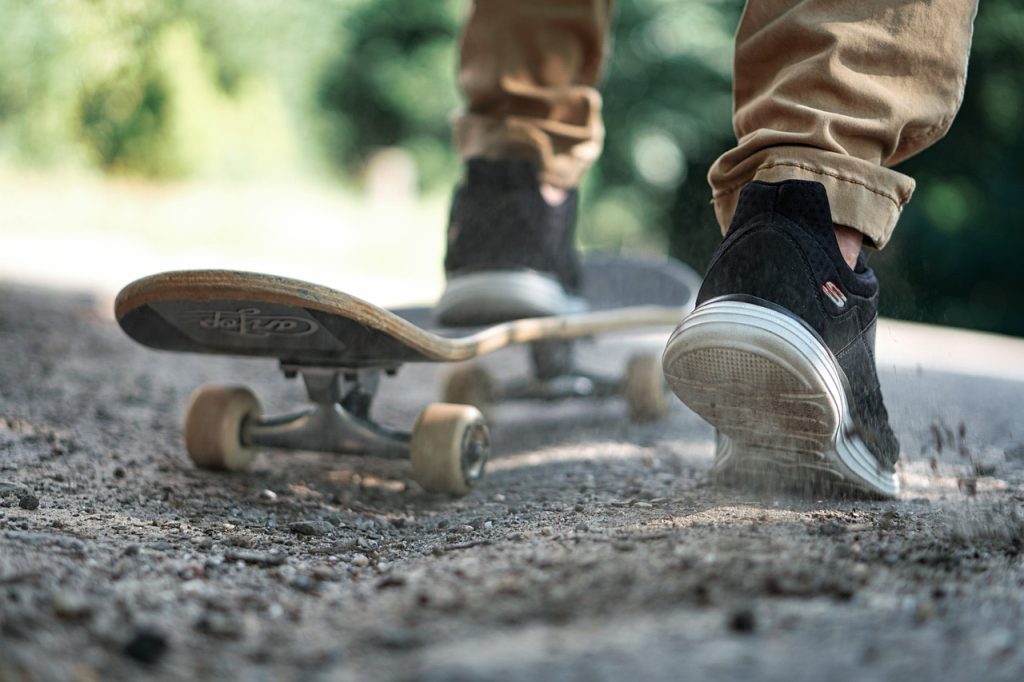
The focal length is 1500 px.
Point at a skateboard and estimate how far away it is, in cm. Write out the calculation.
Position in the image: (377, 351)
Opposite edges: (135, 339), (651, 355)
Size in pixels = sqrt((651 - 135)^2 + (355 - 339)^2) = 516 px
Real size: about 38.3 cm
Depth = focal length * real size / size in pixels = 1500 * 38.3 / 516 = 111.3 cm
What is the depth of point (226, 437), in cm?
111.6
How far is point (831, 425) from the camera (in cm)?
90.5
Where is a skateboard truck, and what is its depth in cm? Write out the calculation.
Position in the image: (338, 428)
Opposite edges: (186, 414), (489, 442)
Size in pixels = sqrt((489 - 186)^2 + (442 - 414)^2) = 304 px
Real size: about 22.8 cm
Depth = focal length * real size / size in pixels = 1500 * 22.8 / 304 = 112.5 cm
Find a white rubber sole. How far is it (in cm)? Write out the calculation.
Position in the image: (771, 399)
Opposite edges: (685, 320), (892, 496)
Size in pixels = sqrt((892 - 685)^2 + (496 - 320)^2) = 272 px
Real size: about 16.5 cm
Depth = focal length * real size / size in pixels = 1500 * 16.5 / 272 = 91.0 cm
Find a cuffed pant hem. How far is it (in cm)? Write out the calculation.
Position in the image: (842, 184)
Opposite edges: (713, 174), (909, 199)
Size in pixels = sqrt((909 - 713)^2 + (199 - 174)^2) = 198 px
Real size: about 12.3 cm
Depth = focal length * real size / size in pixels = 1500 * 12.3 / 198 = 93.2 cm
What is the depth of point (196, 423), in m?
1.117
